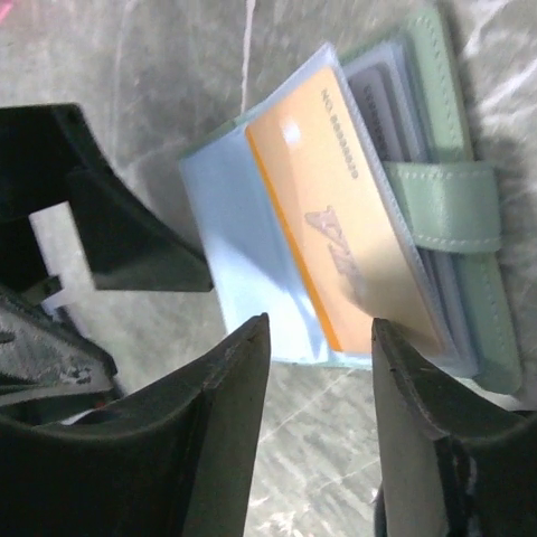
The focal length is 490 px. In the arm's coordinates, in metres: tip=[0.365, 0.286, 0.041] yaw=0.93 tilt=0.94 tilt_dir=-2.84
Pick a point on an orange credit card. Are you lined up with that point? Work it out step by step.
Orange credit card: at (350, 252)
Where the gripper would land if lowered straight down: (353, 313)
Gap right in the image ≈ 0.001 m
Gap up in the image ≈ 0.022 m
Image right, in the arm's axes = (cos(yaw), sin(yaw)) = (cos(0.93), sin(0.93)) = (0.598, 0.802)
Image up, in the arm's axes = (-sin(yaw), cos(yaw)) = (-0.802, 0.598)
Move = gap right × image right + gap up × image up = 0.001 × (0.598, 0.802) + 0.022 × (-0.802, 0.598) = (-0.017, 0.014) m
Target = tip + move = (0.365, 0.286) + (-0.017, 0.014) = (0.348, 0.300) m
Length of the move = √((-0.017)² + 0.014²) = 0.022 m
Lined up (within 0.02 m)? 0.022 ≥ 0.02, so no
